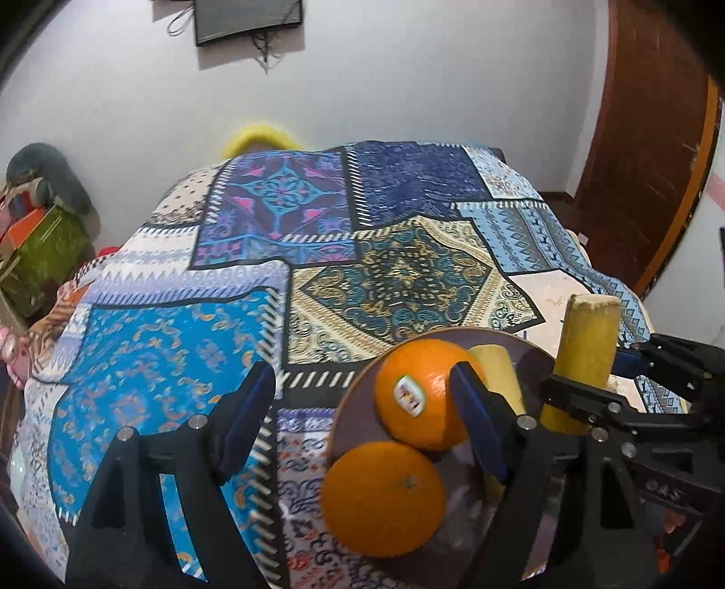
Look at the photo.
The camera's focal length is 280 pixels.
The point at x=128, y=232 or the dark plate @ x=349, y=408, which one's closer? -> The dark plate @ x=349, y=408.
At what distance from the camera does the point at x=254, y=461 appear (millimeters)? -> ~141 mm.
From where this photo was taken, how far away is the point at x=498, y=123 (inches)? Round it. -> ~45 in.
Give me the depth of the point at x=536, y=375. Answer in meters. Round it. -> ~0.18 m.
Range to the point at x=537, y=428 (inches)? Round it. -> ~3 in.
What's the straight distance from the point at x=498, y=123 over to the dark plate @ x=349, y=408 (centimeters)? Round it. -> ~155 cm.
